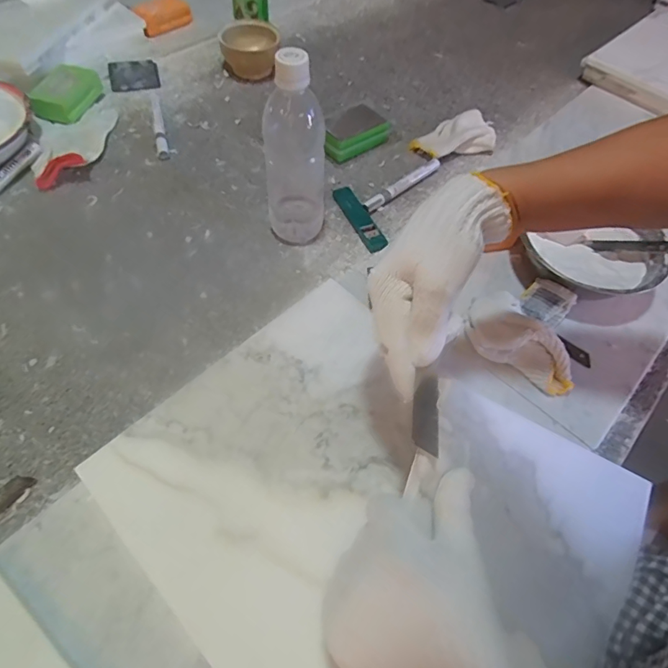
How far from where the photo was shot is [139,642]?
0.314 metres

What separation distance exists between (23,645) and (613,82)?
102.3cm

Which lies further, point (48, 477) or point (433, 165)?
point (433, 165)

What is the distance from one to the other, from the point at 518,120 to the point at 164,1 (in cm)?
63.1

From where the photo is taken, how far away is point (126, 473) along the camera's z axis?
36.7cm

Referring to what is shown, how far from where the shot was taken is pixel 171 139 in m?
0.629

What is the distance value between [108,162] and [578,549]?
27.53 inches

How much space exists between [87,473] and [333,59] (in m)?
0.750

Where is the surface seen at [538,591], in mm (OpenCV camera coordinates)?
(161, 203, 347)

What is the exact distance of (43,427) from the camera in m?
0.404

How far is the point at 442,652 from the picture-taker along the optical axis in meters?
0.223

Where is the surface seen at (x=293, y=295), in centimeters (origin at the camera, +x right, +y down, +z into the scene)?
(-4.5, -4.3, 49.5)

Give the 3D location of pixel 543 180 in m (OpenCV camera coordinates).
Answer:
(0.135, -0.099, 0.285)

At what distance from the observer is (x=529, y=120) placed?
27.56 inches

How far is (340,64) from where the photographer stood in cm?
76.8

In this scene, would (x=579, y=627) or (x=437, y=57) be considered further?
(x=437, y=57)

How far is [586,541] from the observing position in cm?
37.7

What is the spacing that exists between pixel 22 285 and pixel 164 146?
0.266 metres

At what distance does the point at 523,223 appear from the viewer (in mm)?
307

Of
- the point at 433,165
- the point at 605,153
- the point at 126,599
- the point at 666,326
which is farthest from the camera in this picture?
the point at 433,165

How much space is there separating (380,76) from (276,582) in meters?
0.761

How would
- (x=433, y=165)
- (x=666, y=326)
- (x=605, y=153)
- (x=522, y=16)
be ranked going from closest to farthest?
(x=605, y=153) < (x=666, y=326) < (x=433, y=165) < (x=522, y=16)
